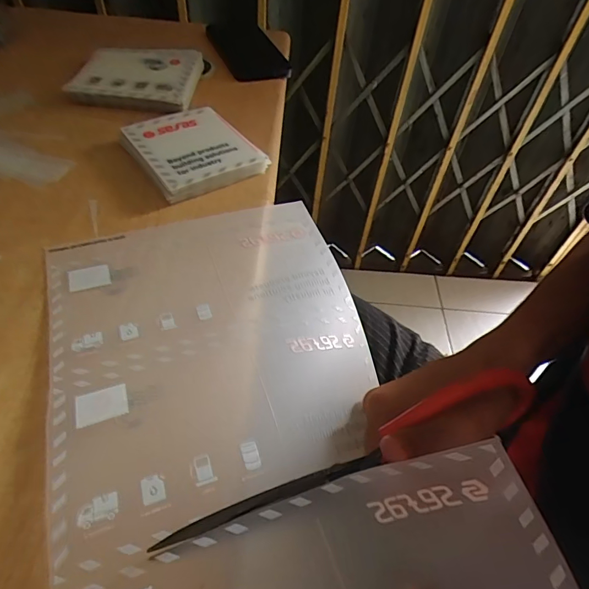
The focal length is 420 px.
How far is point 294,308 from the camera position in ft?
0.996

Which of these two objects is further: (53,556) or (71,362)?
(71,362)

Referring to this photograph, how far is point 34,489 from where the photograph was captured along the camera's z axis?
22.1 cm

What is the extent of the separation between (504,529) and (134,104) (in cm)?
47.9

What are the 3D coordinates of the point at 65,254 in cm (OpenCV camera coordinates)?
(-17.5, -3.1, 32.3)

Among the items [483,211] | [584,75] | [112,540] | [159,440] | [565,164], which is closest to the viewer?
[112,540]

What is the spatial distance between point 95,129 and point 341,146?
2.418 ft

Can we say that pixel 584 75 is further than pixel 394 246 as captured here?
No

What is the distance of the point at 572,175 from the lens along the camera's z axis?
43.84 inches

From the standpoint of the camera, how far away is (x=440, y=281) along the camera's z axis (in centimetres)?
137.6

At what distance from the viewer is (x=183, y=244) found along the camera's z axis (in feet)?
1.108

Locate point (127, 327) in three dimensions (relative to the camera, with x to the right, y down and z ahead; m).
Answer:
(-0.112, 0.022, 0.284)

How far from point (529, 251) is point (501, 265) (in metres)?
0.096

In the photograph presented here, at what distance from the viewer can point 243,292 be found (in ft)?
1.021

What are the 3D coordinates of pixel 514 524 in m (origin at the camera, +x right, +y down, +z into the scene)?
(0.090, 0.094, 0.174)

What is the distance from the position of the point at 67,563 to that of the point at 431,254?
1.386m

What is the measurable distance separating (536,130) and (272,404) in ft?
3.559

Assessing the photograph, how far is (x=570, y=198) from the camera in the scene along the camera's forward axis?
1.168 m

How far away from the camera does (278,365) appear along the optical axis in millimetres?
268

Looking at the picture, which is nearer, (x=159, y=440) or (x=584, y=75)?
(x=159, y=440)

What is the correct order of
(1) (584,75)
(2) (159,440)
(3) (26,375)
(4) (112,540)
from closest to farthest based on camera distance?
(4) (112,540) → (2) (159,440) → (3) (26,375) → (1) (584,75)

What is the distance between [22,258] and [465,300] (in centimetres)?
124.7

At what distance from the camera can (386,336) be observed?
1.682ft
